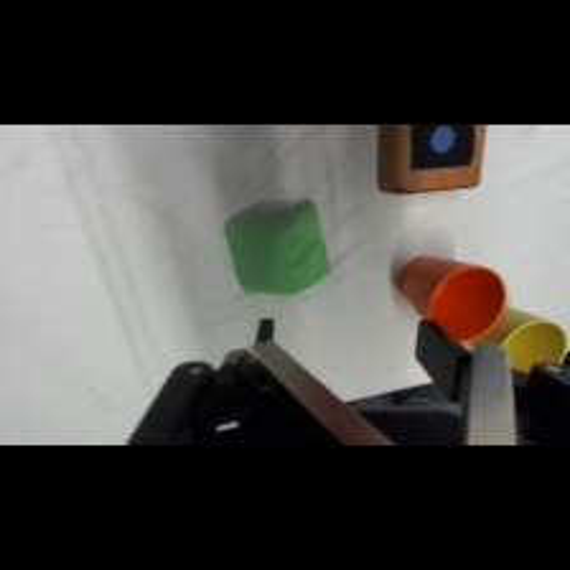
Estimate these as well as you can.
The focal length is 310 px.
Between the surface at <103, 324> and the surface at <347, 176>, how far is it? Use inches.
12.1 inches
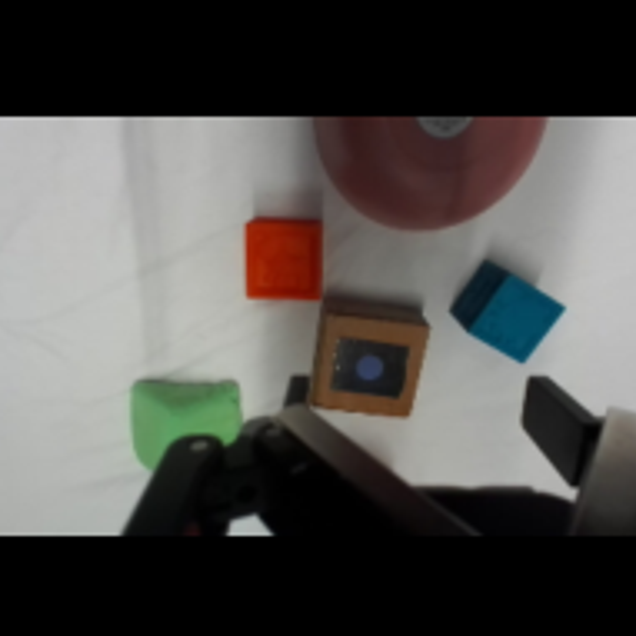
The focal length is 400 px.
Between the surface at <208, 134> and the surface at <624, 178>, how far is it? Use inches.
13.2 inches
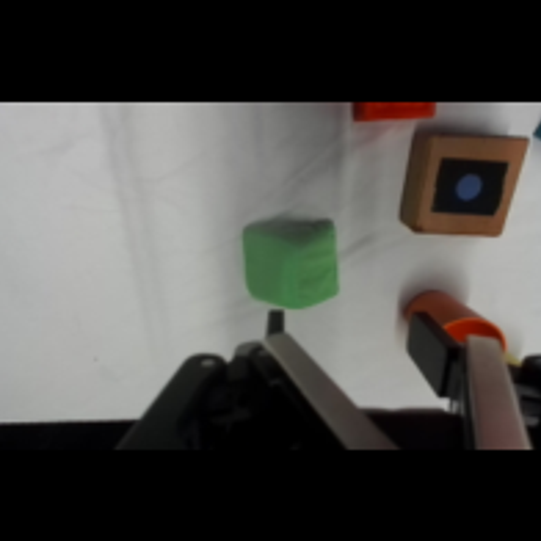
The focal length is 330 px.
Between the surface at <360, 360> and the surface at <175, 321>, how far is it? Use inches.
9.1 inches
